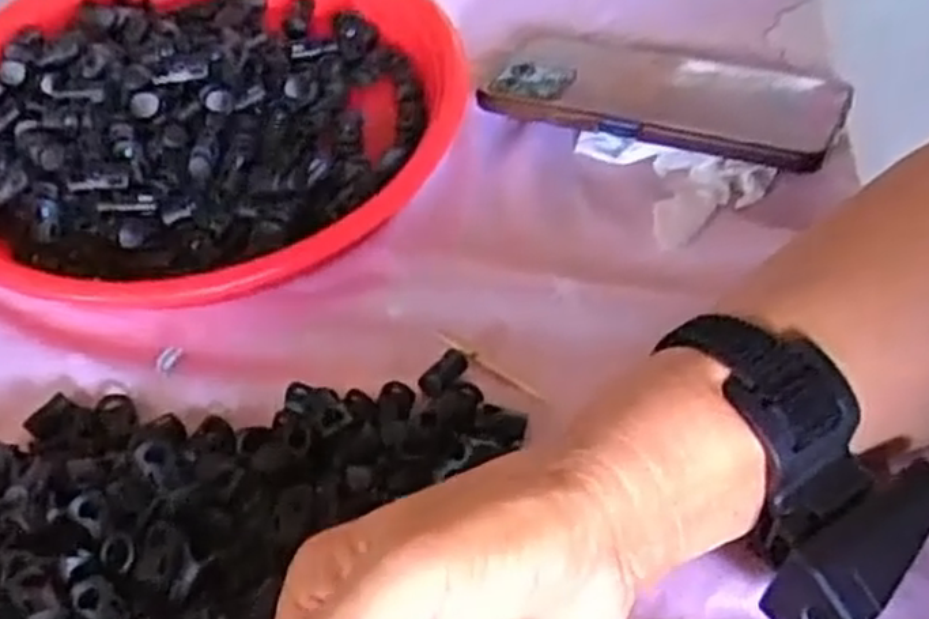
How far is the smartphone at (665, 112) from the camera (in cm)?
46.3
